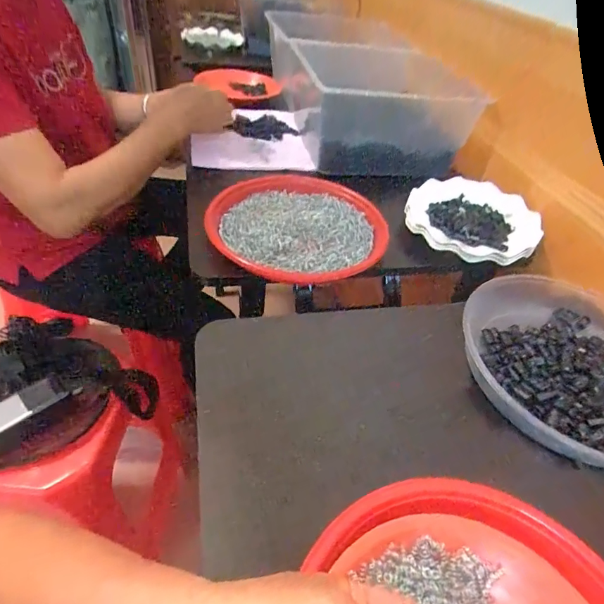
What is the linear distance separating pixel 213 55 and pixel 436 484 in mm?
1431

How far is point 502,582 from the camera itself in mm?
281

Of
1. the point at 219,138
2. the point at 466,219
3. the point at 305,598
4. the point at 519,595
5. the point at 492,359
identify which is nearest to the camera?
the point at 305,598

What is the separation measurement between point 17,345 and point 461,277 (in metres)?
0.69

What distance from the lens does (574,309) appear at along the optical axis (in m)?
0.52

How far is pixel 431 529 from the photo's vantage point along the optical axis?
29.2cm

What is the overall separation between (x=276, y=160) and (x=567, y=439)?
0.63m

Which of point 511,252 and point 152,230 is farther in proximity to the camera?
point 152,230

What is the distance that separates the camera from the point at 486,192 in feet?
2.16

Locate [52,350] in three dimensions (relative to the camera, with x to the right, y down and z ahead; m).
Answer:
(-0.407, 0.079, 0.682)

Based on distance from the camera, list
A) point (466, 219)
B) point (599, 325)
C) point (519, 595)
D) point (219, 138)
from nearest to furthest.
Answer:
point (519, 595) → point (599, 325) → point (466, 219) → point (219, 138)

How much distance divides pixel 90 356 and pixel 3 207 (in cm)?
26.3

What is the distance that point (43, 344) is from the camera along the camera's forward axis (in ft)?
2.22

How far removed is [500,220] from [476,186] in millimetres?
75

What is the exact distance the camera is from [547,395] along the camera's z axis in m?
0.39

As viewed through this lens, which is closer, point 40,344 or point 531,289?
point 531,289

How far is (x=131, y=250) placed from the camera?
71.6cm

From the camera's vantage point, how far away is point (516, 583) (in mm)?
280

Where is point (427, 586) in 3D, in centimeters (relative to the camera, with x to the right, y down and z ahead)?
(8.1, 18.3, 27.0)

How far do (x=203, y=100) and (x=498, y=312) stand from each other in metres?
0.61

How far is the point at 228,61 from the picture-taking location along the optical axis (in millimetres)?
1289

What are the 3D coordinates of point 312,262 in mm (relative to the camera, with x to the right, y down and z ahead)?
(14, -49, 527)

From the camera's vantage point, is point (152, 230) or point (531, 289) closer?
point (531, 289)
